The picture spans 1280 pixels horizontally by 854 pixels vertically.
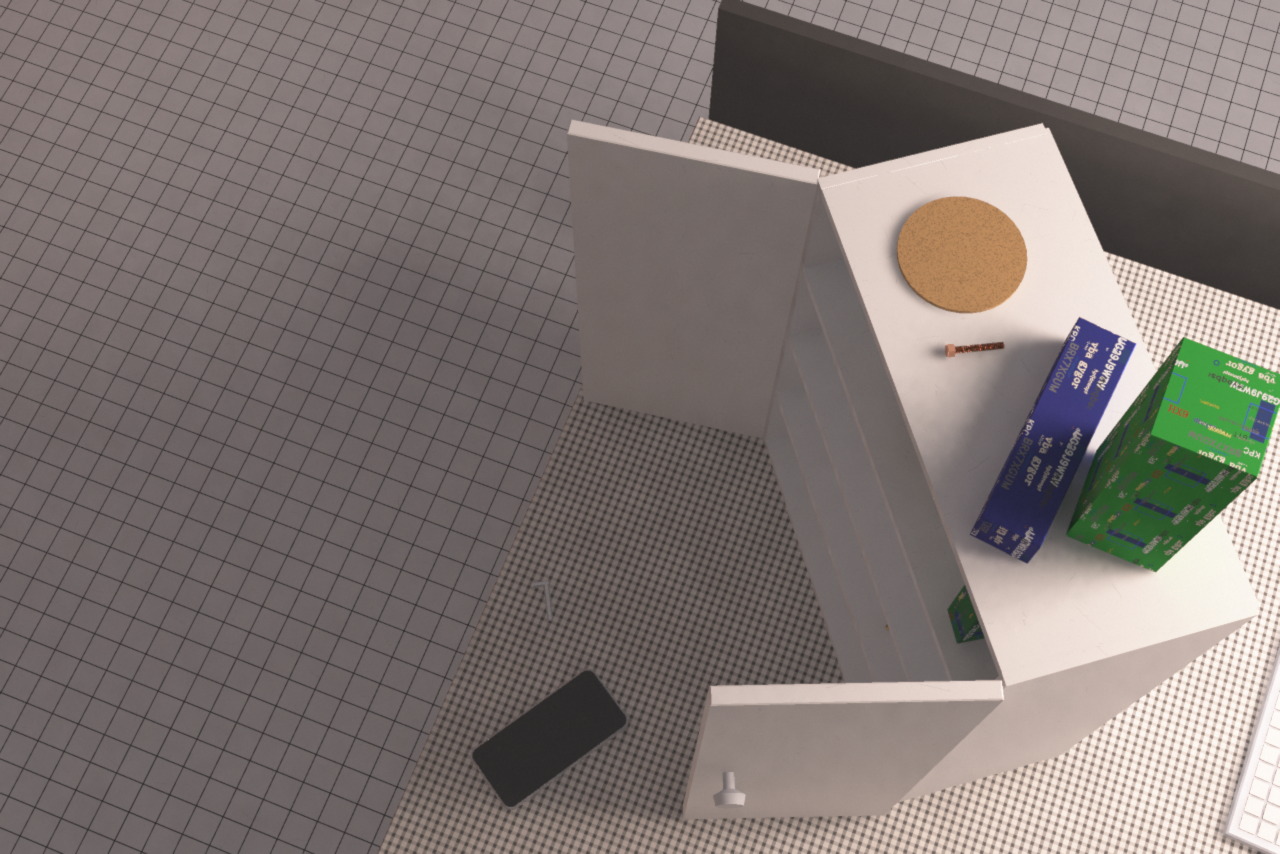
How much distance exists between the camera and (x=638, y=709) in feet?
5.400

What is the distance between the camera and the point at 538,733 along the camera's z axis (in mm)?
1627

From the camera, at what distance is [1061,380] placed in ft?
3.755

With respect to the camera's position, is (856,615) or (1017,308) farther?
(856,615)

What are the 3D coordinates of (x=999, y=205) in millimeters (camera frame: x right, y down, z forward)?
(282, -174, 1243)

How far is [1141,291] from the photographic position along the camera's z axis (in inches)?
72.15

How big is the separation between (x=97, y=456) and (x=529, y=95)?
91.3 centimetres

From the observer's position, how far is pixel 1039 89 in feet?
8.766

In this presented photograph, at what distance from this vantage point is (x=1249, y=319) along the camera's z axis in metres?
1.820

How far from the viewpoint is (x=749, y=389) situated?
5.390 ft

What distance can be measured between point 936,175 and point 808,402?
41.1 cm

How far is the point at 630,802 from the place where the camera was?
1610 mm

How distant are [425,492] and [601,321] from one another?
35.14 inches

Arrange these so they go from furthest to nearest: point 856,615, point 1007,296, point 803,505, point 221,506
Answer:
point 221,506 > point 803,505 > point 856,615 > point 1007,296

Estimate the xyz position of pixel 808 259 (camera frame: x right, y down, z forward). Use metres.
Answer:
(0.145, -0.144, 1.358)

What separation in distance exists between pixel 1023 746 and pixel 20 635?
1.513 m

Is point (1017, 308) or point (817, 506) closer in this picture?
point (1017, 308)
